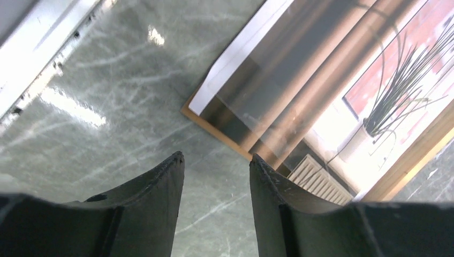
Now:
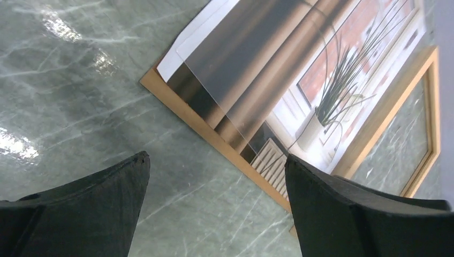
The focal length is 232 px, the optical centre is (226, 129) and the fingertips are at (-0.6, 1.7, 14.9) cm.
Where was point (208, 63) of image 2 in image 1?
[242, 92]
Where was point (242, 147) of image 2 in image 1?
[277, 166]
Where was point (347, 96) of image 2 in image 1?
[406, 101]
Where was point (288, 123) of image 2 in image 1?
[330, 138]
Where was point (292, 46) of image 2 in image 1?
[340, 58]
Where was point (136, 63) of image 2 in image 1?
[181, 95]
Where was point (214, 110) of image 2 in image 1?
[247, 135]
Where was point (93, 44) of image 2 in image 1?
[142, 83]
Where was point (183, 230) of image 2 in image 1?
[227, 232]
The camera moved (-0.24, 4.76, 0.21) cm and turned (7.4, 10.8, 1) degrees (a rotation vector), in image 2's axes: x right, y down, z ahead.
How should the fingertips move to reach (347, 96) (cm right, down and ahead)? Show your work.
Same point in image 1: (406, 101)
Lens distortion: small
With the camera's turn undone = (406, 101) rotated by (-7.4, -10.8, -1) degrees = (343, 130)
Parallax in y = 130 - 96 = 34 px
Pixels from centre = 130 - 129 = 1 px
Depth = (focal length × move down - pixels from centre × move ahead) / parallax = (232 × 4.76 - 1 × 0.21) / 34 = (1104.32 - 0.21) / 34 = 1104.11 / 34 = 32.5 cm
Right of the camera ≈ 17.2 cm
Down from the camera ≈ -4.8 cm
From the fingertips = (right, down, depth) - fingertips = (17.2, -4.8, 32.5) - (-0.6, 1.7, 14.9) = (17.8, -6.5, 17.6) cm
Between the fingers? no
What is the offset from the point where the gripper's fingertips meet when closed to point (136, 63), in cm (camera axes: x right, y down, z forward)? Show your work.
Same point in image 1: (181, 95)
Lens distortion: small
With the camera's turn undone = (181, 95) rotated by (-7.4, -10.8, -1) degrees = (134, 125)
Parallax in y = 125 - 63 = 62 px
Pixels from centre = 125 - 129 = -4 px
Depth = (focal length × move down - pixels from centre × move ahead) / parallax = (232 × 4.76 - (-4) × 0.21) / 62 = (1104.32 - (-0.84)) / 62 = 1105.16 / 62 = 17.8 cm
Right of the camera = (x - centre x) × depth / focal length = (136 - 226) × 17.8 / 232 = -6.9 cm
Down from the camera = (y - centre y) × depth / focal length = (63 - 129) × 17.8 / 232 = -5.1 cm
From the fingertips = (right, down, depth) - fingertips = (-6.9, -5.1, 17.8) - (-0.6, 1.7, 14.9) = (-6.3, -6.8, 2.9) cm
Between the fingers? no
